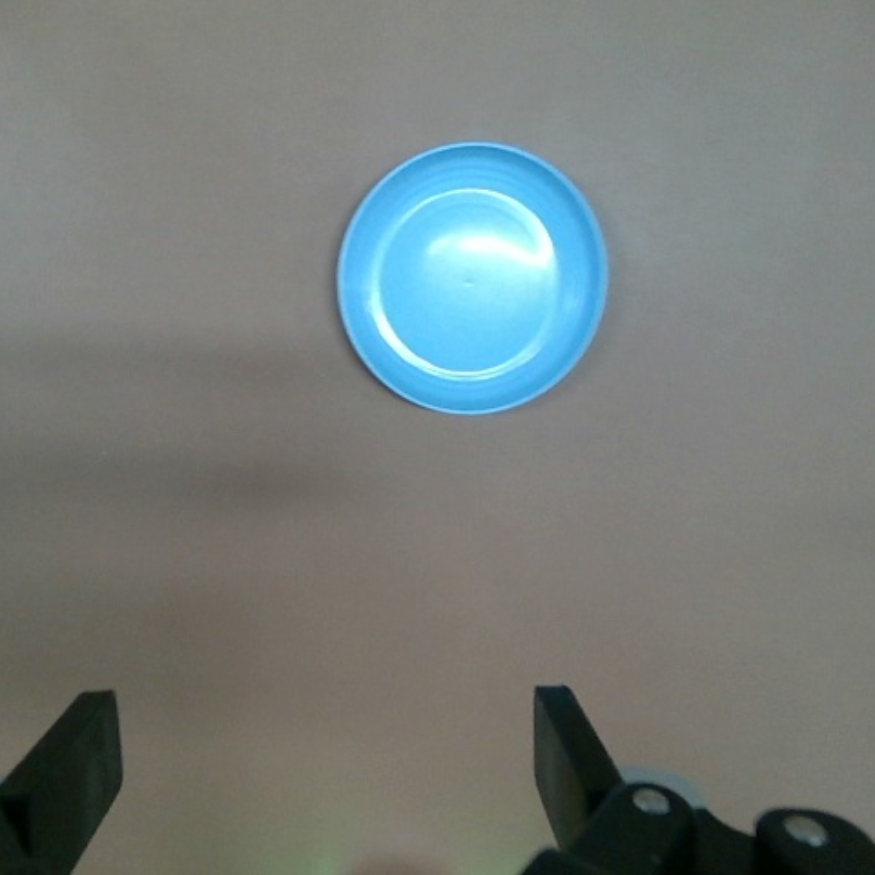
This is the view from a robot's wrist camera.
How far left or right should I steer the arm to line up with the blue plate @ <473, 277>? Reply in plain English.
It's 0.089m right.

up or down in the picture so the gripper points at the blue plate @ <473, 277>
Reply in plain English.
Up.

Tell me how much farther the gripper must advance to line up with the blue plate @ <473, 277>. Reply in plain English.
Looks like 0.391m.

